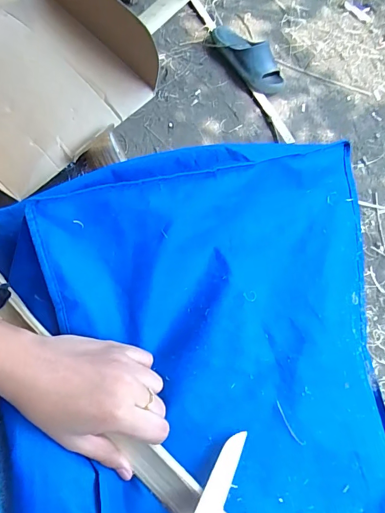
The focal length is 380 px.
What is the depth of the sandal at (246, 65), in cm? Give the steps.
Endpoints: (218, 26), (276, 93)
Actual size ≈ 28.4 cm
Size in the image = √((276 - 218)² + (93 - 26)²) = 89 px
Depth = focal length × actual size / size in the image = 380 × 28.4 / 89 = 121.3 cm
